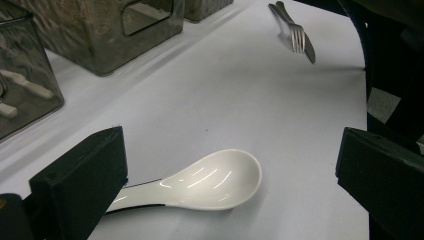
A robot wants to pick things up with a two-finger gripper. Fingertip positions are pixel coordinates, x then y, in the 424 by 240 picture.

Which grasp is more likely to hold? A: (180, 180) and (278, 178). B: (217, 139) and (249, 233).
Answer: B

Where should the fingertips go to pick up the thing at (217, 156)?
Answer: [[208, 146], [232, 227]]

